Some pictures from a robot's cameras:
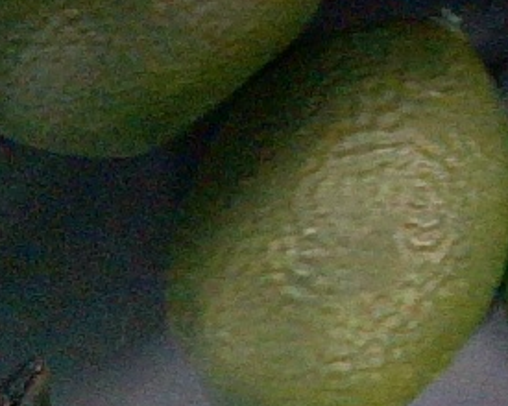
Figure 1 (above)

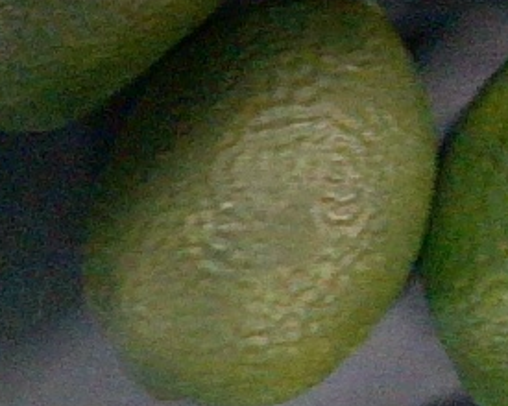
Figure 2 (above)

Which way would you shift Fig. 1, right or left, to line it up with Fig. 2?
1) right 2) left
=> 2) left
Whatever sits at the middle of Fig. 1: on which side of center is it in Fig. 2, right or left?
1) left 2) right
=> 1) left
